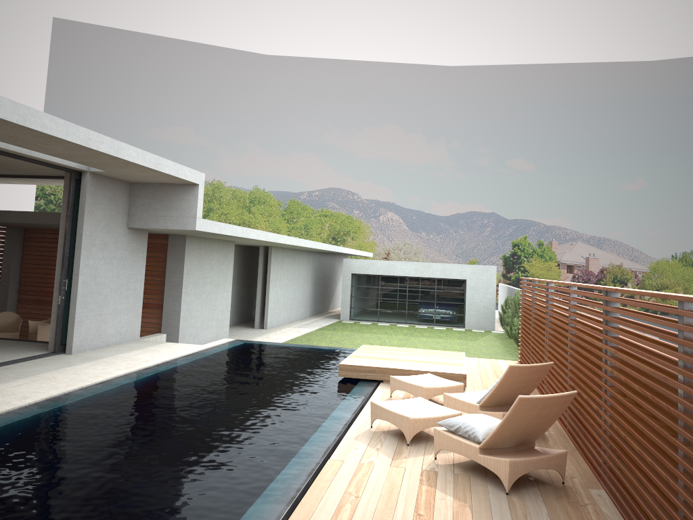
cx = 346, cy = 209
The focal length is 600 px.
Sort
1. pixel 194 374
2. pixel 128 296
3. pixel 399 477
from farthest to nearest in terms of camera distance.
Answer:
pixel 128 296, pixel 194 374, pixel 399 477

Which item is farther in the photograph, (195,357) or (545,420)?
(195,357)

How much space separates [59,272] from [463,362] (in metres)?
7.33

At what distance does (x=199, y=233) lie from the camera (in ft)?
43.8

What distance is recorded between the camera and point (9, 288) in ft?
51.1

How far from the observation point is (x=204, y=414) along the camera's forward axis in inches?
275

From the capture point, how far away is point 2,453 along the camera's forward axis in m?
5.32

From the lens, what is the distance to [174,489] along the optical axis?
4721mm

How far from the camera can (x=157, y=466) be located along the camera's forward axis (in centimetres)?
520

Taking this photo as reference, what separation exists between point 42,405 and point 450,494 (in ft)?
16.2

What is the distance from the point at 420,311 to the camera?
26512 mm

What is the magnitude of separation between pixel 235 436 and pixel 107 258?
648cm

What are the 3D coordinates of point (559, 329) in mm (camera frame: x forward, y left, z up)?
(7646, -2721, -1529)

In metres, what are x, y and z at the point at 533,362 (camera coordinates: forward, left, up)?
(10.01, -3.13, -2.56)

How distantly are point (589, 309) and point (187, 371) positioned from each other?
6265 mm

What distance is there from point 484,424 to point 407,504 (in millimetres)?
1200

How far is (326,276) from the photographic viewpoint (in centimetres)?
3092

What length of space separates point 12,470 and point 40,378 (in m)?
3.87

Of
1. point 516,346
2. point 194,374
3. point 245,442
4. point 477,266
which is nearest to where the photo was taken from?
point 245,442

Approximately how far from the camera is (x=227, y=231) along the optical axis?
1352 centimetres

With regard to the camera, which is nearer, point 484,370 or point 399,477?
point 399,477

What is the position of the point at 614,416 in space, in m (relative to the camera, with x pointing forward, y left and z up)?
(4.92, -2.20, -1.70)

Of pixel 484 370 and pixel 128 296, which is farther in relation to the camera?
pixel 128 296
